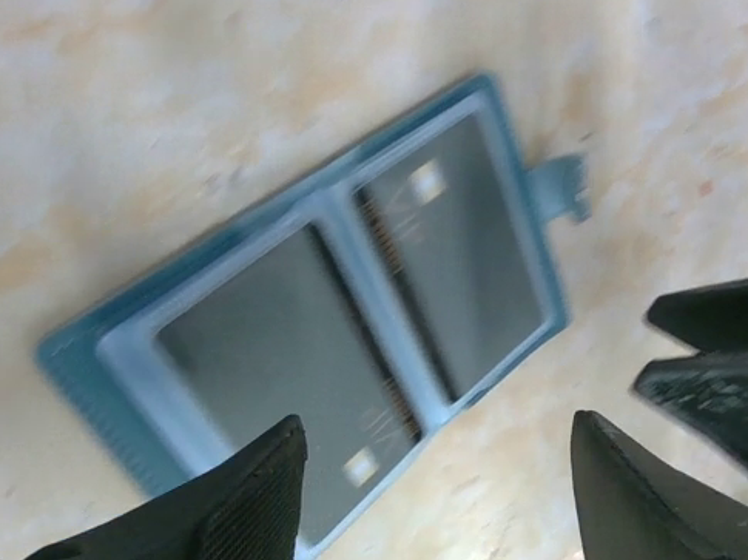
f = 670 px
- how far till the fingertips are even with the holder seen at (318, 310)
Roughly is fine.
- roughly 4 cm
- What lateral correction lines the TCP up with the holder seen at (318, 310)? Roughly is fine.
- left by 3 cm
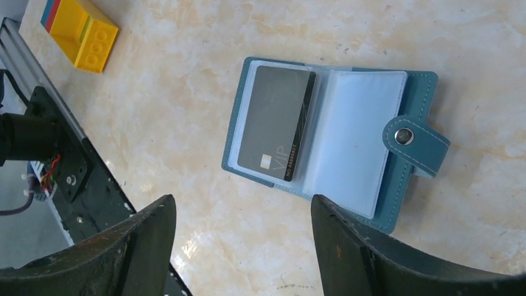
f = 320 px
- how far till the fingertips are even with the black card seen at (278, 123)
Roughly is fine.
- roughly 10 cm
